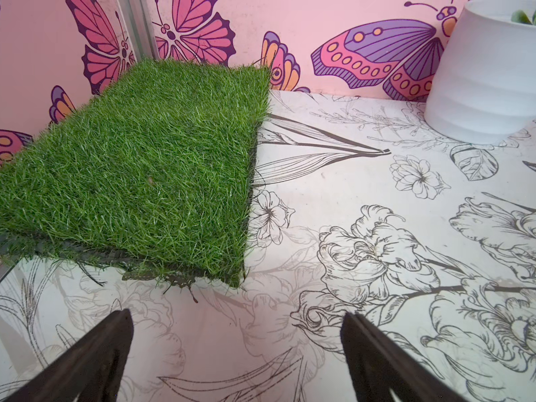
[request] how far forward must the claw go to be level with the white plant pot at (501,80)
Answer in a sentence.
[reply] Counting only the direction the gripper points, the white plant pot at (501,80) is ahead of the jaw tips by 7.2 in.
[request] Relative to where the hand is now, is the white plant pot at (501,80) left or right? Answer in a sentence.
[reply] The side of the gripper that the white plant pot at (501,80) is on is the right.
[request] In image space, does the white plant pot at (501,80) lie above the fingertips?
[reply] Yes.
